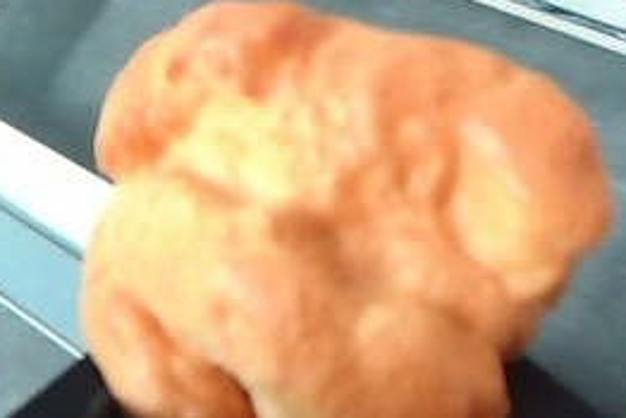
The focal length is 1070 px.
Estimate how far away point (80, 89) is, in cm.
36.4
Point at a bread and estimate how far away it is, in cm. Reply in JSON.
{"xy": [354, 209], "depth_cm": 9.6}
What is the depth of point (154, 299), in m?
0.094
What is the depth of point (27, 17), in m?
0.387
